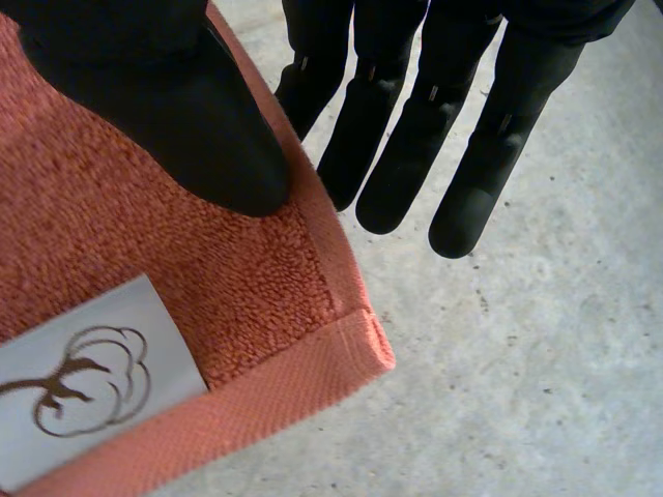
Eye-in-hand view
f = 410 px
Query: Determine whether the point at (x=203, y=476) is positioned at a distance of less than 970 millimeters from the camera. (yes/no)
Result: yes
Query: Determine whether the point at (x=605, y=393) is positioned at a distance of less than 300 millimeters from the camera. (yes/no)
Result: no
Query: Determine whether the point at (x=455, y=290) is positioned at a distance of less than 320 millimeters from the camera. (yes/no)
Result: no
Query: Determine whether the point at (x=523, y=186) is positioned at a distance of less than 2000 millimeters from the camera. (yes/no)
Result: yes
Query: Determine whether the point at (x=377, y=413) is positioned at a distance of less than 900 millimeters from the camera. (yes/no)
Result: yes
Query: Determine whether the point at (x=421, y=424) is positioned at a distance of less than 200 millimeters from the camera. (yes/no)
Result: no
